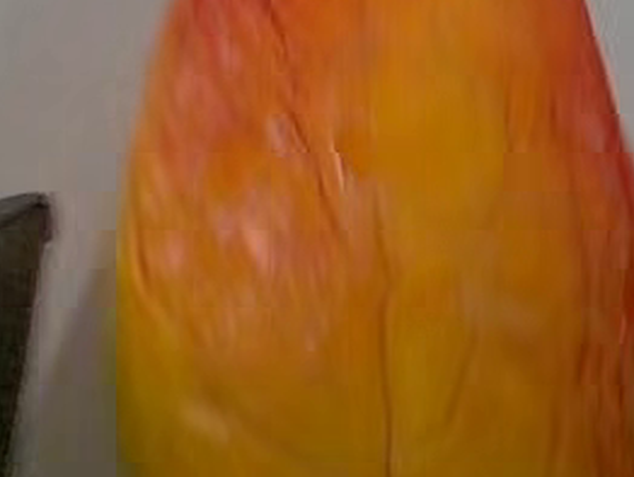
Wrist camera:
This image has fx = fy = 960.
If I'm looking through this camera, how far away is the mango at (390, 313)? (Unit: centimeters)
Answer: About 6.7 centimeters.
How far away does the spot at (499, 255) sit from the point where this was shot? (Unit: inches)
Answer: Roughly 2.8 inches from the viewpoint.
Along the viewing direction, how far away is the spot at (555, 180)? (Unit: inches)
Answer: That's 3.1 inches.
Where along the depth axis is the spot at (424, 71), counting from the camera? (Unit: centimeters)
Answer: Estimated at 7.9 centimeters.
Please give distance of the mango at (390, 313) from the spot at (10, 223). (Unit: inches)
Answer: Roughly 1.5 inches.
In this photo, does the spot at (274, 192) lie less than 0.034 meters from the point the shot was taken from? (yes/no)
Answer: no
